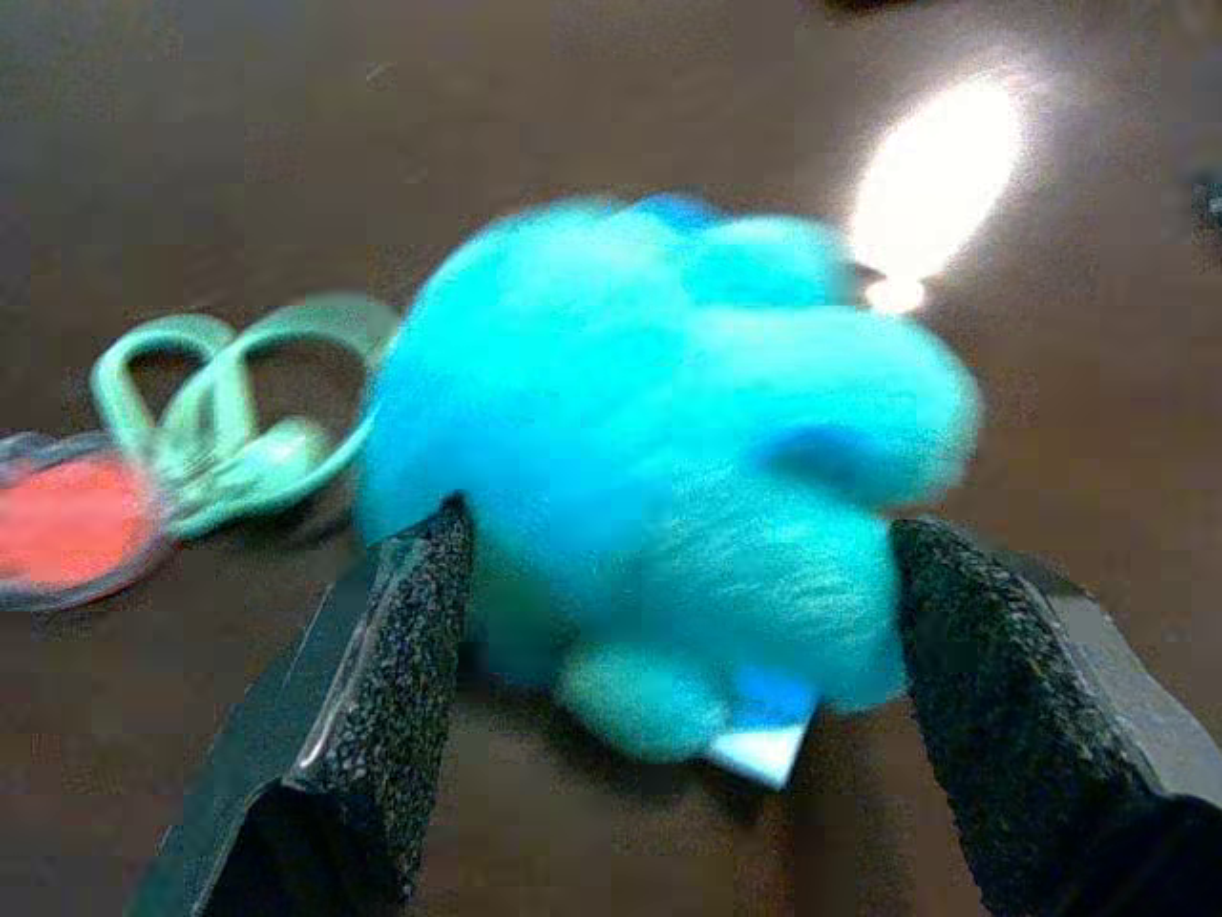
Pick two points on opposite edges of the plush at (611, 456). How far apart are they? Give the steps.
Physical span ≈ 7.7 cm
Opposite edges: (370, 388), (888, 536)
Span in the image = sqrt((888 - 370)^2 + (536 - 388)^2) = 539 px
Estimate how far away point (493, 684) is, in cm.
11.5
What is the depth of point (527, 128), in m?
0.169
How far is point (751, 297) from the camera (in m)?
0.110
